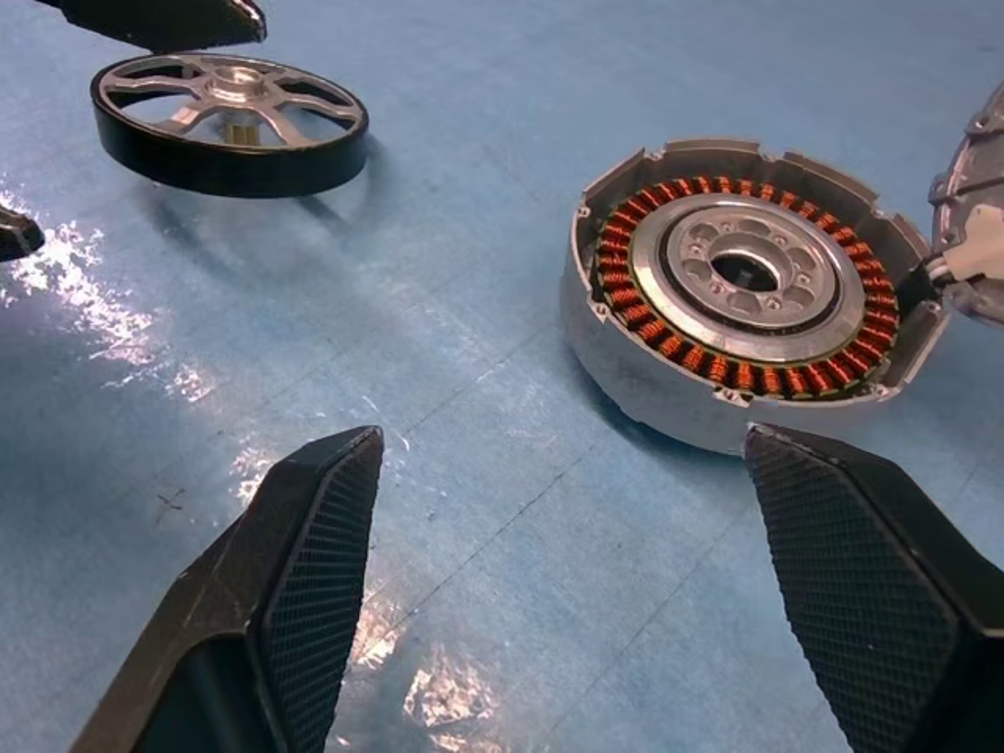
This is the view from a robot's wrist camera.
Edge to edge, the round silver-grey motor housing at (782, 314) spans 88 millimetres.
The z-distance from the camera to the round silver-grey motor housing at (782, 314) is 149 millimetres.
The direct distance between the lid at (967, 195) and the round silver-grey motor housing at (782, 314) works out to 60 millimetres.
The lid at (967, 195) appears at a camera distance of 156 millimetres.
